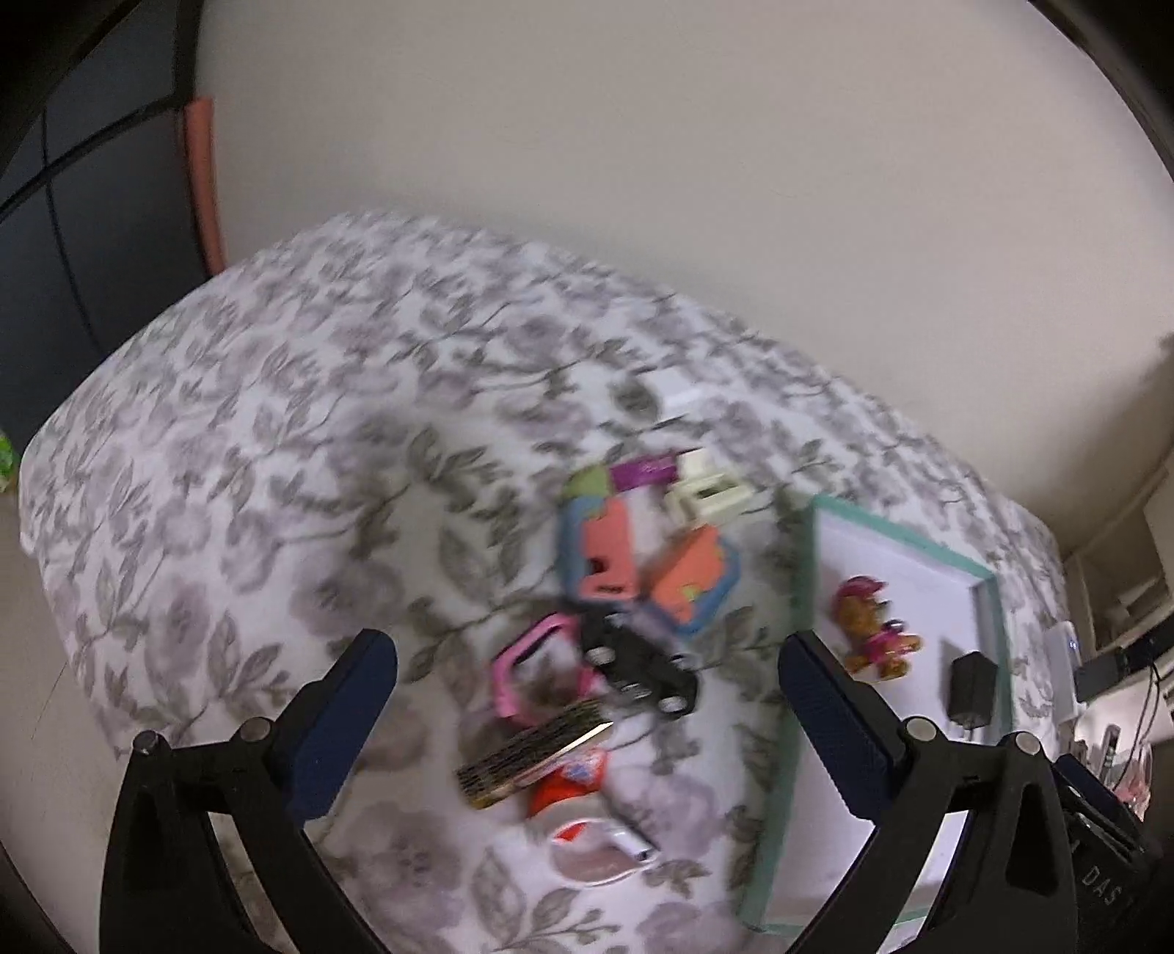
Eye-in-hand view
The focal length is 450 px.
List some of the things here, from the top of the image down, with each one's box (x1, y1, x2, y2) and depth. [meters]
- white eraser: [638, 367, 704, 422]; 0.344 m
- white eraser: [677, 448, 719, 483]; 0.304 m
- purple block: [610, 454, 678, 492]; 0.315 m
- white tray with green rim: [740, 496, 1013, 938]; 0.183 m
- orange blue toy block: [559, 496, 639, 604]; 0.257 m
- orange blue toy block: [649, 524, 740, 636]; 0.253 m
- small teddy bear toy: [832, 575, 923, 680]; 0.244 m
- pink plastic ring: [491, 613, 599, 727]; 0.207 m
- white tape roll: [528, 793, 660, 886]; 0.177 m

